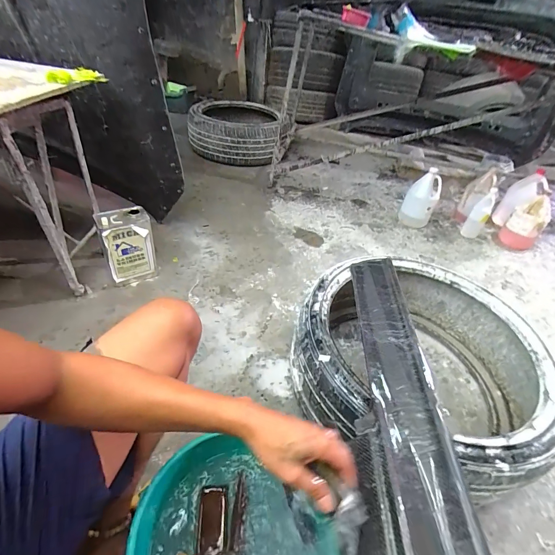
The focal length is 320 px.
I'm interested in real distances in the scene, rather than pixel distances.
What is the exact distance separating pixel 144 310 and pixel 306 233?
107.7 centimetres

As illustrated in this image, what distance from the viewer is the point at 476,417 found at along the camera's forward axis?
879 mm

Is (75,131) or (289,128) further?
(289,128)

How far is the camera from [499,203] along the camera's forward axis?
174.7 centimetres

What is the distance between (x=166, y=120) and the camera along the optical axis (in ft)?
3.600

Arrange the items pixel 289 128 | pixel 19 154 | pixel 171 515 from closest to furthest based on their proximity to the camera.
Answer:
pixel 171 515 < pixel 19 154 < pixel 289 128

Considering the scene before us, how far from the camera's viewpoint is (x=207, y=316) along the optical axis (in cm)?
107.1

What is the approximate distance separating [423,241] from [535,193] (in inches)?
24.19

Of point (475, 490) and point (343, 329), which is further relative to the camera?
point (343, 329)

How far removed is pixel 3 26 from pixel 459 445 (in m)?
1.697

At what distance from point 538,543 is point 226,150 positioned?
202.7 centimetres

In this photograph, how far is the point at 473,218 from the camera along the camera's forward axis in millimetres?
1576

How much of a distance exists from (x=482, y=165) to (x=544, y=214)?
25.13 inches

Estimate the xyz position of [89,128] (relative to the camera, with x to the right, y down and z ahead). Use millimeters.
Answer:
(-705, -560, 1194)

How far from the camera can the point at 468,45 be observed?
132.2 cm

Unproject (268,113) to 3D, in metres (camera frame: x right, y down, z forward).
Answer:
(-0.064, -1.111, 2.155)

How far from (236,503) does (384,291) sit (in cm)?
52.4

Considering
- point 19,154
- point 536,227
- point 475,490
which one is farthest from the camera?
point 536,227

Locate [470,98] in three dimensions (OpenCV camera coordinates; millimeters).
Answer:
(1394, -1297, 2299)

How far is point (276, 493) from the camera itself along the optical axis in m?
0.513

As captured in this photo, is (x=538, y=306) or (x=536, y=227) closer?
(x=538, y=306)

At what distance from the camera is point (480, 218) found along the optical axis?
1560 millimetres

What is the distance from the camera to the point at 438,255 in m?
1.506
